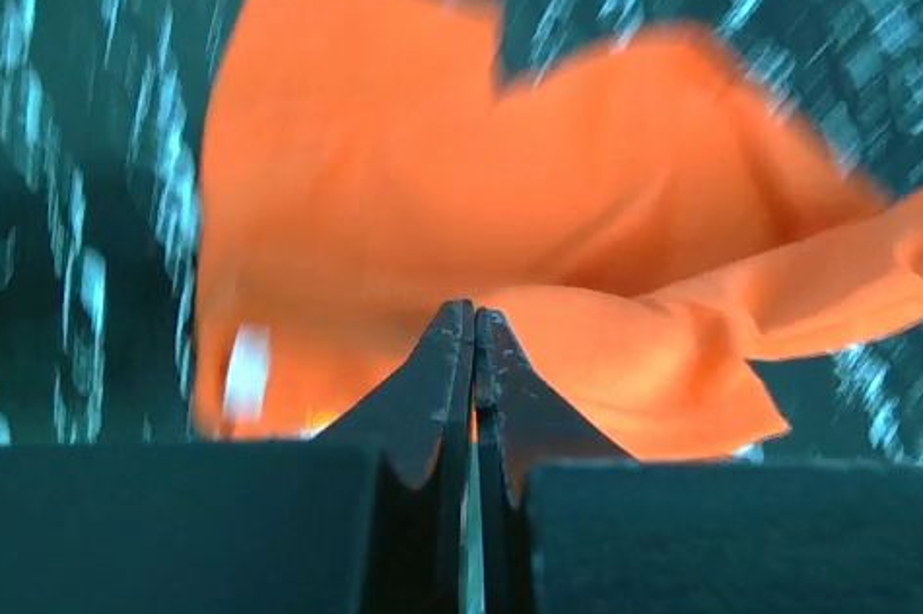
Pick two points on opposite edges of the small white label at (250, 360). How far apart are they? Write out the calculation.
Real size ≈ 4.8 cm
Edges: (240, 418), (256, 326)
Size in the image = √((256 − 240)² + (418 − 326)²) = 93 px
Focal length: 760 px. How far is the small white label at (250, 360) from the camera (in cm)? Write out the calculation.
Depth = focal length × real size / size in the image = 760 × 4.8 / 93 = 39.2 cm
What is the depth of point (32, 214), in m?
0.381
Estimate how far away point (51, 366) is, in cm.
37.0
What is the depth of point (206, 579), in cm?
3.1
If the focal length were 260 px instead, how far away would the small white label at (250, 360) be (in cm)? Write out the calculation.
Depth = focal length × real size / size in the image = 260 × 4.8 / 93 = 13.4 cm
